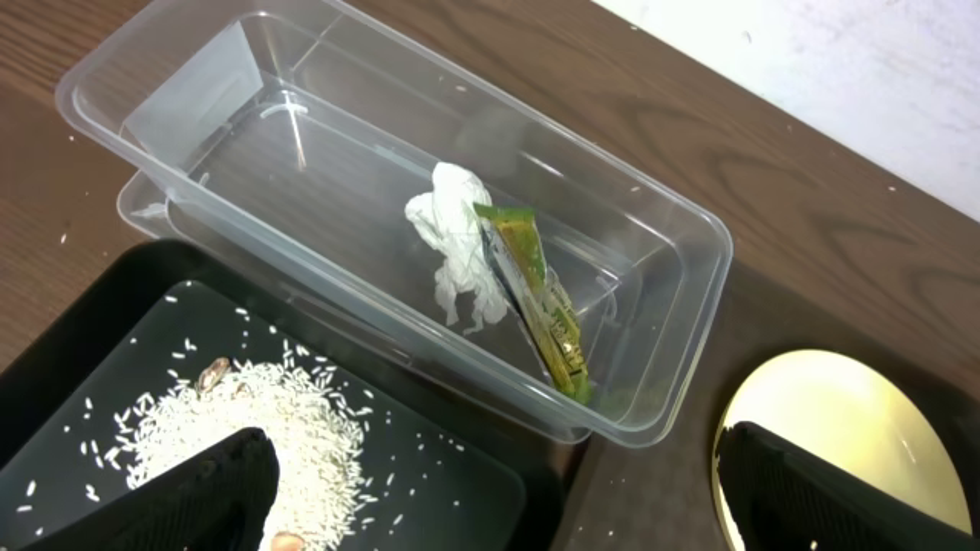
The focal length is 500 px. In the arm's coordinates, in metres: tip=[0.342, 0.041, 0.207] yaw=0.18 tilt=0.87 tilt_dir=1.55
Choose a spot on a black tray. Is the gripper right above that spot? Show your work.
Black tray: at (444, 490)
Where the gripper would land: (405, 470)
Offset right in the picture ≈ 0.024 m
Offset up in the picture ≈ -0.010 m
Picture right, in the arm's axes = (cos(yaw), sin(yaw)) = (cos(0.18), sin(0.18)) = (0.984, 0.179)
Picture up, in the arm's axes = (-sin(yaw), cos(yaw)) = (-0.179, 0.984)
Move = offset right × picture right + offset up × picture up = 0.024 × (0.984, 0.179) + (-0.010) × (-0.179, 0.984) = (0.025, -0.006) m
New position = tip + move = (0.342, 0.041) + (0.025, -0.006) = (0.367, 0.035) m
Length of the move = √(0.025² + (-0.006)²) = 0.026 m
Lined up (within 0.02 m)? 0.026 ≥ 0.02, so no
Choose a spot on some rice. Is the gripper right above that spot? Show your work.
Rice: at (245, 414)
Where the gripper would land: (405, 470)
Offset right in the picture ≈ -0.092 m
Offset up in the picture ≈ 0.029 m
Picture right, in the arm's axes = (cos(yaw), sin(yaw)) = (cos(0.18), sin(0.18)) = (0.984, 0.179)
Picture up, in the arm's axes = (-sin(yaw), cos(yaw)) = (-0.179, 0.984)
Move = offset right × picture right + offset up × picture up = -0.092 × (0.984, 0.179) + 0.029 × (-0.179, 0.984) = (-0.096, 0.012) m
New position = tip + move = (0.342, 0.041) + (-0.096, 0.012) = (0.246, 0.053) m
Length of the move = √((-0.096)² + 0.012²) = 0.097 m
Lined up (within 0.02 m)? 0.097 ≥ 0.02, so no
